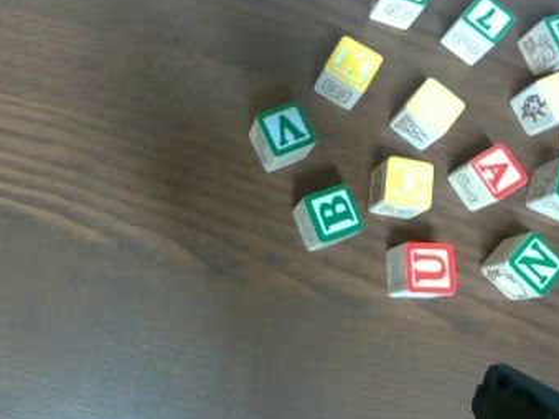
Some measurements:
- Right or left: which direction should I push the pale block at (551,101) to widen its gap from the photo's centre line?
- Right
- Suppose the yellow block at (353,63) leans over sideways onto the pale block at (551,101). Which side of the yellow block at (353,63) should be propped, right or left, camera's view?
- Right
